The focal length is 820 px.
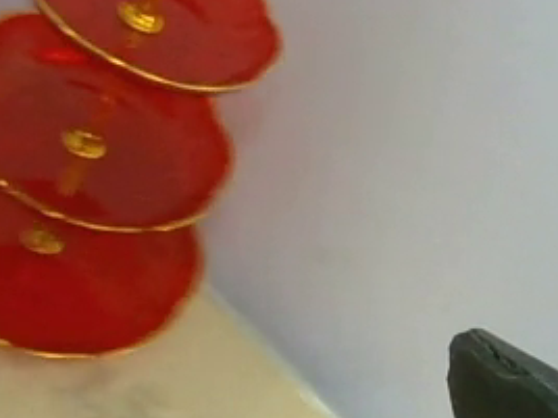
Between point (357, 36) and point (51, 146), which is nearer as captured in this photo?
point (51, 146)

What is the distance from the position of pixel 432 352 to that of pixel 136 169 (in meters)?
0.263

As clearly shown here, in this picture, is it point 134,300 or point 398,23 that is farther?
point 134,300

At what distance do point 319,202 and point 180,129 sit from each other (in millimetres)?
130

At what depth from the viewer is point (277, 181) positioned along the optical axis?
0.645 m

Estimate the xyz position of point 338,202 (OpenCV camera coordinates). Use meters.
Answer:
(0.044, -0.004, 0.622)

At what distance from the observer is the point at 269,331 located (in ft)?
2.267

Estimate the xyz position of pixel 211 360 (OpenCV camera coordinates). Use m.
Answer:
(-0.053, 0.119, 0.632)

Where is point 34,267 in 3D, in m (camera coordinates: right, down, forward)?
(-0.178, 0.042, 0.581)

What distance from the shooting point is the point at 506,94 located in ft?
1.715

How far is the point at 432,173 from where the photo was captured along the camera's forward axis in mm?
571

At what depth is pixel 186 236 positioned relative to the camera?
652 mm

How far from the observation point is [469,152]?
549 mm

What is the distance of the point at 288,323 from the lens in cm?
68.8

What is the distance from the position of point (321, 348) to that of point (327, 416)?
0.060 meters

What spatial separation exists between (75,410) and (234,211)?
216 millimetres

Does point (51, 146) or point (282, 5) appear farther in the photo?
point (282, 5)

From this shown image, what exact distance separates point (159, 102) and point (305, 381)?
0.871 feet

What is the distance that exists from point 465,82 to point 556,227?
4.32 inches

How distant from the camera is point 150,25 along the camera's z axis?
1.556 ft

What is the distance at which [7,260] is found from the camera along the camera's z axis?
0.573 metres
